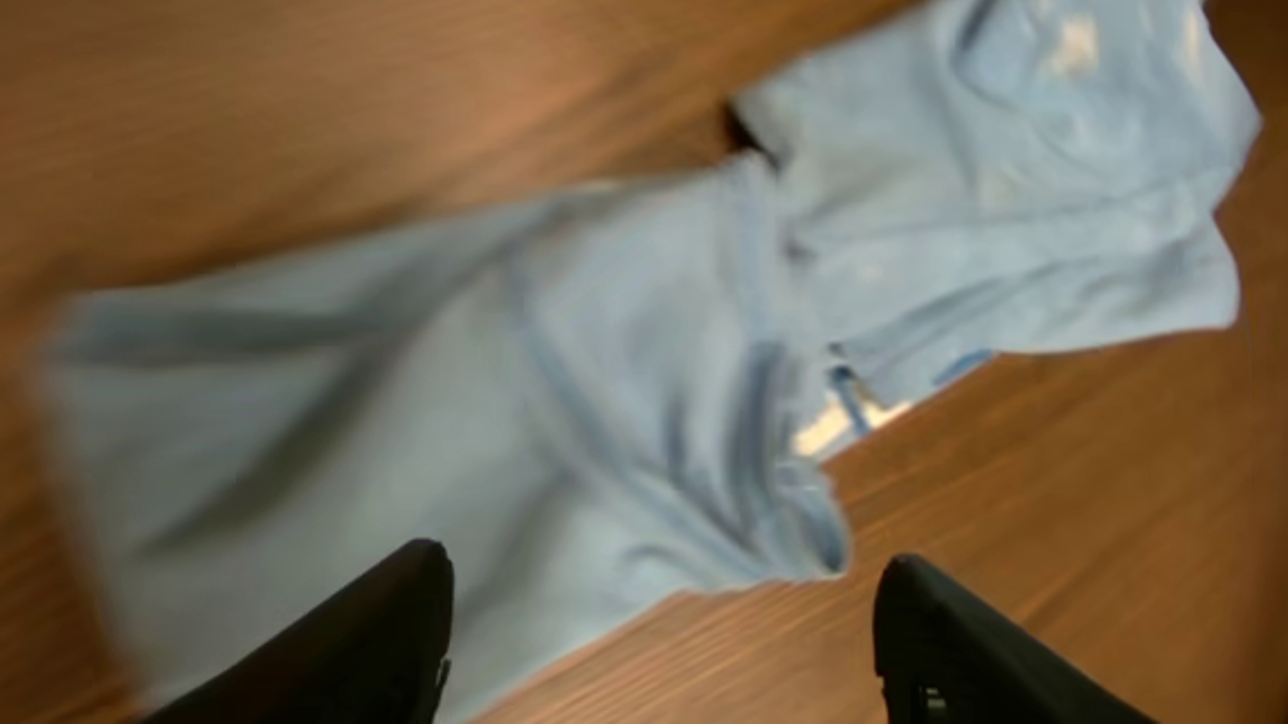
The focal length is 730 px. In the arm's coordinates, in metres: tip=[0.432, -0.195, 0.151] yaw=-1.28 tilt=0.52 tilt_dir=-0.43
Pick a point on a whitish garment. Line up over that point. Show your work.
Whitish garment: at (515, 383)
Going straight down, the gripper lands at: (498, 385)
Offset right in the picture ≈ 0.005 m
Offset up in the picture ≈ 0.000 m
Picture right, in the arm's axes = (cos(yaw), sin(yaw)) = (cos(-1.28), sin(-1.28)) = (0.287, -0.958)
Picture up, in the arm's axes = (-sin(yaw), cos(yaw)) = (0.958, 0.287)
Move = offset right × picture right + offset up × picture up = 0.005 × (0.287, -0.958) + 0.000 × (0.958, 0.287) = (0.001, -0.005) m
Target = tip + move = (0.432, -0.195) + (0.001, -0.005) = (0.433, -0.200) m
Distance to move = √(0.001² + (-0.005)²) = 0.005 m
Lined up before moving (within 0.02 m)? 0.005 < 0.02, so yes
